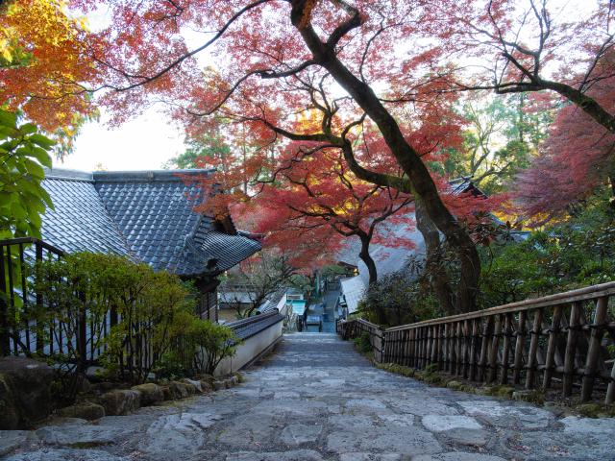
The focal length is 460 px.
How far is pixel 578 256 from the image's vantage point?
7.96 meters

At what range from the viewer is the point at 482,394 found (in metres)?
4.84

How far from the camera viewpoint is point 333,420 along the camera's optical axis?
335 centimetres

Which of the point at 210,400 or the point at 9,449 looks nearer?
the point at 9,449

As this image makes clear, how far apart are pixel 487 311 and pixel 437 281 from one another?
7.17ft

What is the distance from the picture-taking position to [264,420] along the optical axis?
335cm

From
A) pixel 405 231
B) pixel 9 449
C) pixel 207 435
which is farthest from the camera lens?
pixel 405 231

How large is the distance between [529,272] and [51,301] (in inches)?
304

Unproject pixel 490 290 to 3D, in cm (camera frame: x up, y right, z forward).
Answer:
(-101, 307, 762)

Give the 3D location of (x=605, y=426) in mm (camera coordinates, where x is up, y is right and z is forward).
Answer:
(-1231, 1869, 2852)

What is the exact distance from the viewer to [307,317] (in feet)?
145

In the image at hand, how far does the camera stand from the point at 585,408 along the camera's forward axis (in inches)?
130

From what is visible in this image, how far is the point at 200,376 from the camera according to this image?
6211mm

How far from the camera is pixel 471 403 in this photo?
13.1ft

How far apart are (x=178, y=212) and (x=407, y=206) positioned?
8219mm

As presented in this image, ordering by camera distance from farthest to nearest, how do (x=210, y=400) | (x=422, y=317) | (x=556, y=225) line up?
1. (x=556, y=225)
2. (x=422, y=317)
3. (x=210, y=400)

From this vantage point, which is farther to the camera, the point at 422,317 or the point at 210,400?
the point at 422,317

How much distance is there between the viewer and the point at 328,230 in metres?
17.6

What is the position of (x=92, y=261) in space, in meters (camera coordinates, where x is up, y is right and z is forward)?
(-0.26, -1.76, 3.73)

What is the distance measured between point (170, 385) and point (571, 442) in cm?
353

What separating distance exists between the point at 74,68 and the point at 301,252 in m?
13.0

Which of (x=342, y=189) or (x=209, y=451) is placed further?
(x=342, y=189)

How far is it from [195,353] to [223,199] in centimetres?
569
